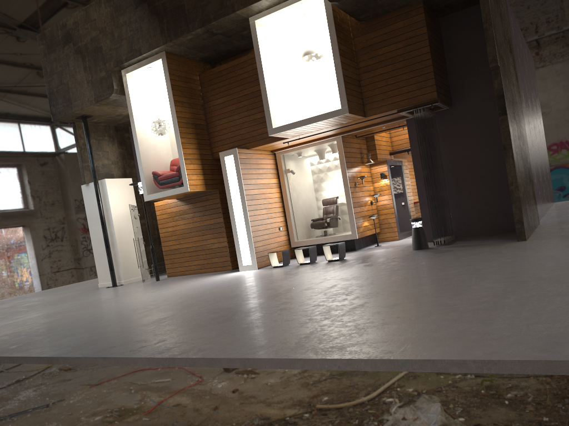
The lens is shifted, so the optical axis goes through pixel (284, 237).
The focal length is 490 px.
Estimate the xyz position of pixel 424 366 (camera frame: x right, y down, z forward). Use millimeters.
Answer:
(973, 899, 3414)

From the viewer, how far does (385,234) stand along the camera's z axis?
1415cm

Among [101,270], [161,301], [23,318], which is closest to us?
[161,301]

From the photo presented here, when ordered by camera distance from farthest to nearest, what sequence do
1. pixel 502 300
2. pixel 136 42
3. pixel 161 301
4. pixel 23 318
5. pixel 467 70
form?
pixel 136 42 → pixel 467 70 → pixel 23 318 → pixel 161 301 → pixel 502 300

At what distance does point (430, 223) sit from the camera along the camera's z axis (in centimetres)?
1070

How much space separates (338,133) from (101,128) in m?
7.87

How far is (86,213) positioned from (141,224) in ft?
6.17

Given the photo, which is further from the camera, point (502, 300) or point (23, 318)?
point (23, 318)

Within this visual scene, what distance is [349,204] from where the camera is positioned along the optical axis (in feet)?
41.8

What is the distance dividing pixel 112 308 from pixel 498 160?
874cm

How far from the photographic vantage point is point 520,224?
356 inches

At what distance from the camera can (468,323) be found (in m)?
4.14

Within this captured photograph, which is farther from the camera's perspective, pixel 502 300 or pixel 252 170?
pixel 252 170

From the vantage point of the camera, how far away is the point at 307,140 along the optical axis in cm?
1276

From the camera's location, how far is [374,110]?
1082cm

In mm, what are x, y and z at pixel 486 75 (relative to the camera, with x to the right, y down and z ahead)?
(4459, -3592, 10865)

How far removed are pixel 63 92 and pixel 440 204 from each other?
1072 centimetres

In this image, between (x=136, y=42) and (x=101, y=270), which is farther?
(x=101, y=270)

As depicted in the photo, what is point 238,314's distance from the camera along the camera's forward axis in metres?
6.43

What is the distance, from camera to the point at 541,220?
12.7m

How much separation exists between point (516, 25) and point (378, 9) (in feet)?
20.8

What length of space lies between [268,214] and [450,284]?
757 cm

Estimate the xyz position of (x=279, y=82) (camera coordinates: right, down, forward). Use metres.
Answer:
(-0.12, -3.67, 11.62)
